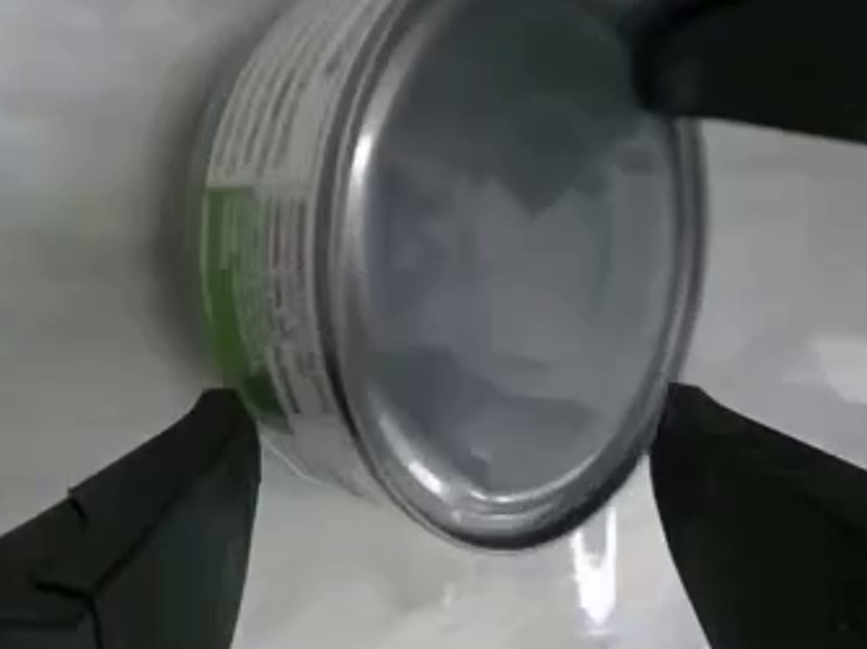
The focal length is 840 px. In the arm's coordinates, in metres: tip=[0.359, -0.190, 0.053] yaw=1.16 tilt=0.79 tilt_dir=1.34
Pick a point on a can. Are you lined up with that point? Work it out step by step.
Can: pixel (451, 228)
Where the gripper would land if it went straight down: (435, 427)
Error right in the picture ≈ 0.006 m
Error up in the picture ≈ 0.026 m
Picture right, in the arm's axes = (cos(yaw), sin(yaw)) = (cos(1.16), sin(1.16)) = (0.399, 0.917)
Picture up, in the arm's axes = (-sin(yaw), cos(yaw)) = (-0.917, 0.399)
Move = error right · picture right + error up · picture up = 0.006 · (0.399, 0.917) + 0.026 · (-0.917, 0.399) = (-0.021, 0.016) m
New position = tip + move = (0.359, -0.190) + (-0.021, 0.016) = (0.338, -0.174) m
Length of the move = √((-0.021)² + 0.016²) = 0.026 m
Lined up (within 0.02 m)? 0.026 ≥ 0.02, so no
